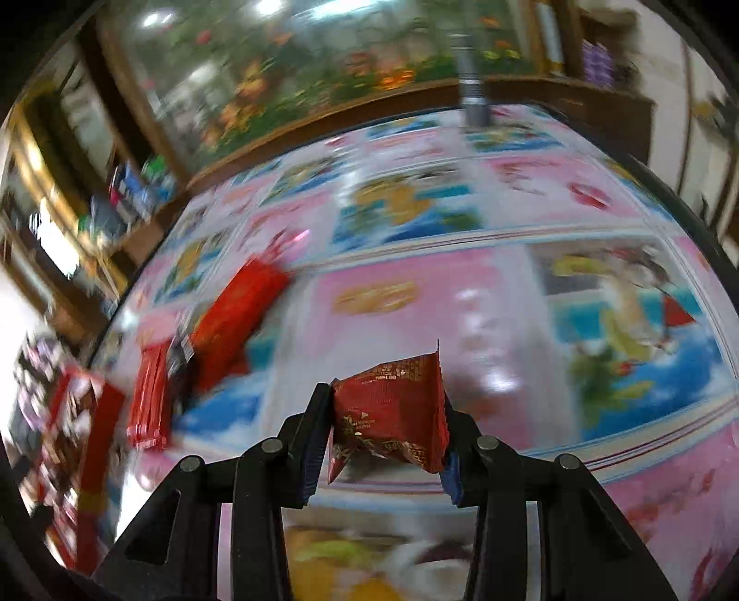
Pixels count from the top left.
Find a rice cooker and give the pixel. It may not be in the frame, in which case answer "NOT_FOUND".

NOT_FOUND

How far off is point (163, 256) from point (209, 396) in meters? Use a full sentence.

The distance of point (209, 396) from point (163, 256) is about 0.403 metres.

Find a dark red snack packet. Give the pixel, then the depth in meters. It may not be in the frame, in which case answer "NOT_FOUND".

(393, 416), 0.090 metres

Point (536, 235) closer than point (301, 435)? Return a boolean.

False

